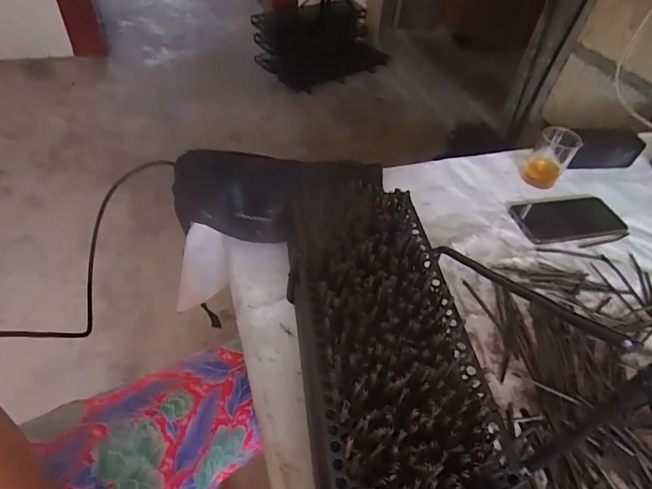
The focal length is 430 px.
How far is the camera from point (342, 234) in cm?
40.6

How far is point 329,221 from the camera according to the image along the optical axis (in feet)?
1.397

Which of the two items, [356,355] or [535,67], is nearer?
[356,355]

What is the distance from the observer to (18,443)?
26.8cm

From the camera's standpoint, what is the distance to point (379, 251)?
39.8 centimetres

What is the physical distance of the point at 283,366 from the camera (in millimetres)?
430

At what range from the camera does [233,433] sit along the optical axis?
1.589ft

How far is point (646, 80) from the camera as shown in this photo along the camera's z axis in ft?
3.424

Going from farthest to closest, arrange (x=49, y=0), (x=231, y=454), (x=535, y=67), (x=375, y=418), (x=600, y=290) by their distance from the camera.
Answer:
(x=49, y=0) → (x=535, y=67) → (x=600, y=290) → (x=231, y=454) → (x=375, y=418)

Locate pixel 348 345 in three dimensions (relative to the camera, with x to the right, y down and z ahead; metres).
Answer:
(0.017, 0.078, 0.328)

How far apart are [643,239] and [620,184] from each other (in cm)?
13.4

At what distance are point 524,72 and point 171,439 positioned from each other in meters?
1.466

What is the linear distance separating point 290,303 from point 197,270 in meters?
0.283

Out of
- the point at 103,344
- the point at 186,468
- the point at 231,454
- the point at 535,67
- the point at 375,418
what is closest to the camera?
the point at 375,418

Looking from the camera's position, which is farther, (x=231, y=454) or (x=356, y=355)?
(x=231, y=454)

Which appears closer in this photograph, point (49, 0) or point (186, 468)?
point (186, 468)

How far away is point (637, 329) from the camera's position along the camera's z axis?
51.1 centimetres

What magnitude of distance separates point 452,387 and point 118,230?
1381mm

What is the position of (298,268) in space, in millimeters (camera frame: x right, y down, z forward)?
(-27, 25, 429)

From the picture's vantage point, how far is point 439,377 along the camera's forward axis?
31.4 centimetres

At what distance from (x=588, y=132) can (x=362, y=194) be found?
1.719 ft

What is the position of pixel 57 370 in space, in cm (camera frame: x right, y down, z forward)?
(-67.0, 31.4, 106.0)

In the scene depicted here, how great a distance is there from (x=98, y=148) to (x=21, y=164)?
0.950ft
